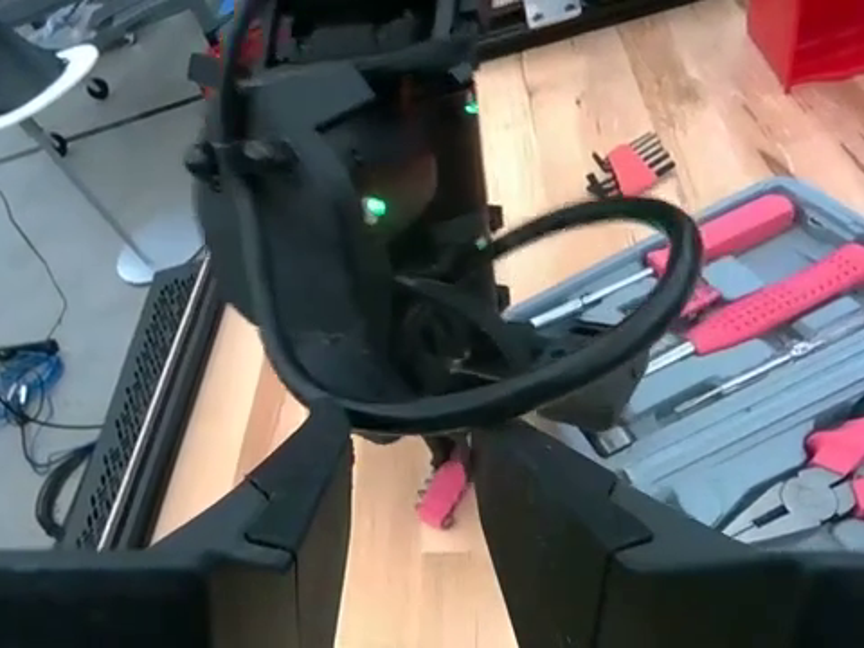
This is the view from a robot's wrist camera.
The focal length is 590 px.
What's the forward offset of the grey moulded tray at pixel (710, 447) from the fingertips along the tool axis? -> 14.4 cm
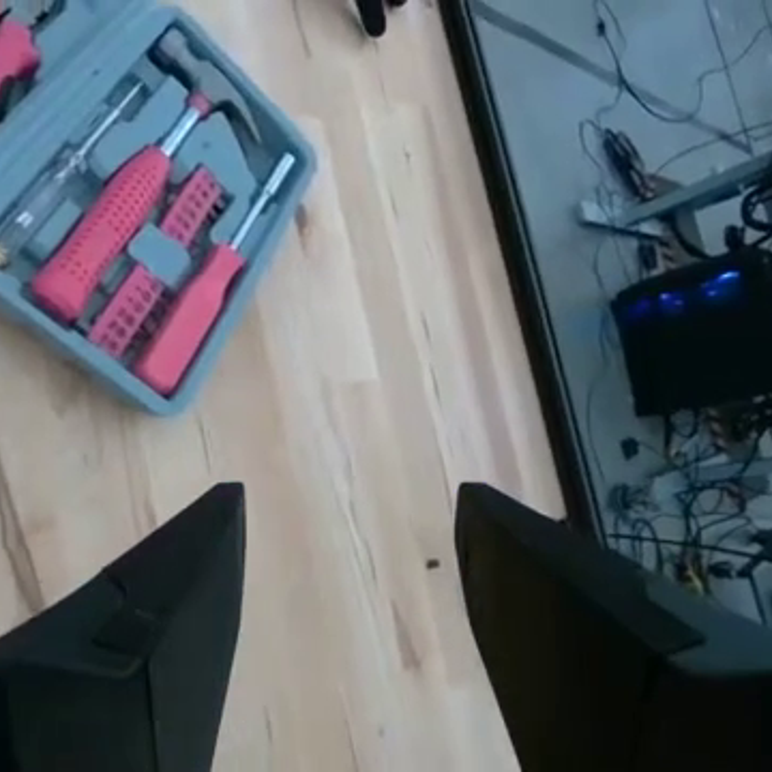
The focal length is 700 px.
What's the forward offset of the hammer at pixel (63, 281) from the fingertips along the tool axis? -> 20.1 cm
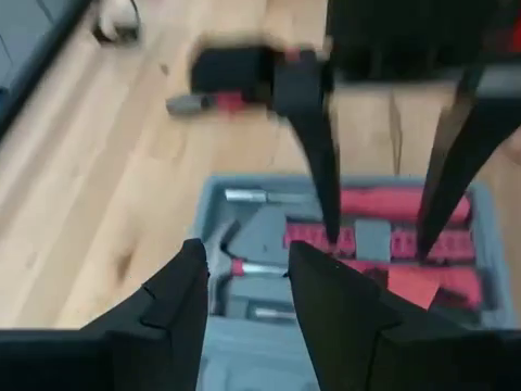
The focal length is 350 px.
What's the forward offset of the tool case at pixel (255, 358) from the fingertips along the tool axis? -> 8.7 cm
